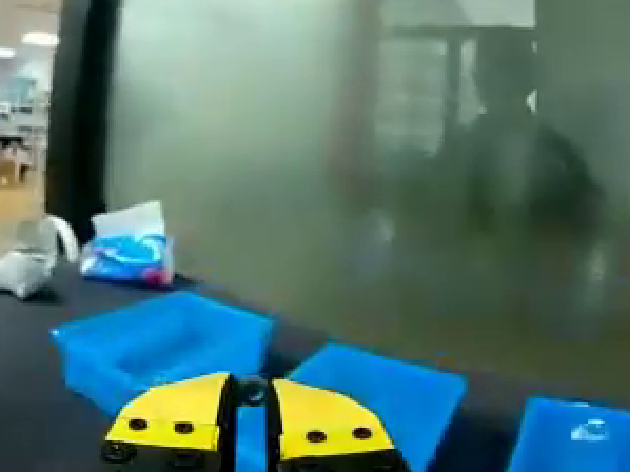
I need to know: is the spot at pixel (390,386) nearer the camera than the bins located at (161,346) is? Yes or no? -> Yes
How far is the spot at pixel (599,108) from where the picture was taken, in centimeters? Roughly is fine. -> ~35 centimeters
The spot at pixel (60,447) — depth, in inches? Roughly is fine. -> ~10 inches
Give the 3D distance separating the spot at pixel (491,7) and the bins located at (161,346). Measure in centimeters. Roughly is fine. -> ~48 centimeters
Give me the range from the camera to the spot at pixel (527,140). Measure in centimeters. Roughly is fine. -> ~40 centimeters
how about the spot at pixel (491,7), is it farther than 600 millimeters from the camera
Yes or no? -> No
